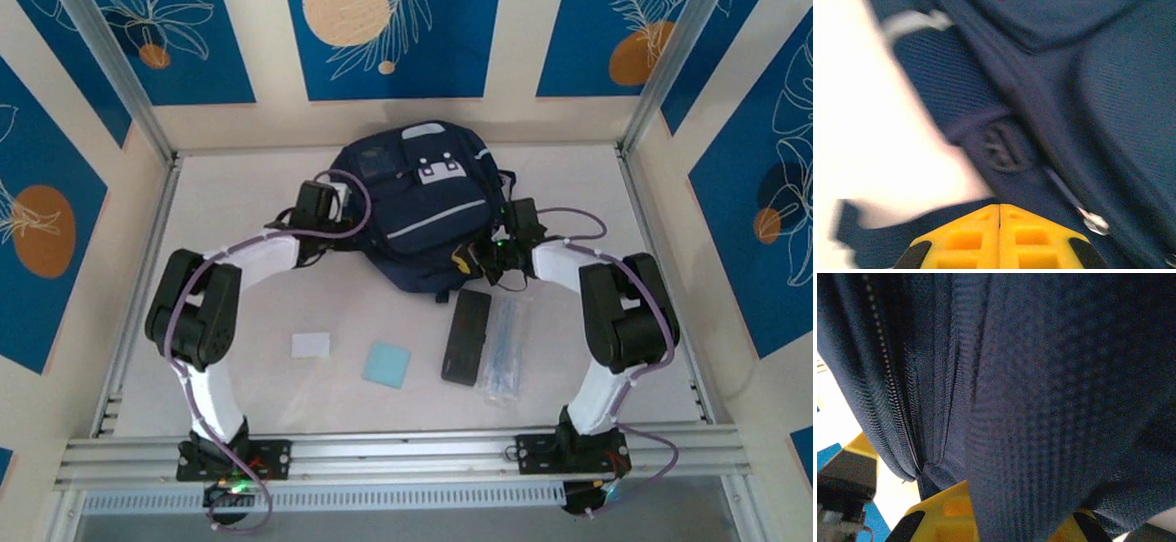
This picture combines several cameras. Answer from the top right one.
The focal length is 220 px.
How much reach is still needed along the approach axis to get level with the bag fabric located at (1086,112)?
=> Around 1.6 inches to go.
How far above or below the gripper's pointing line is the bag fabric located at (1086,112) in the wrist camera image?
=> About 1.3 inches up.
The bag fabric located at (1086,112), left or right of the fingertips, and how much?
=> 1.8 inches to the right, approximately.
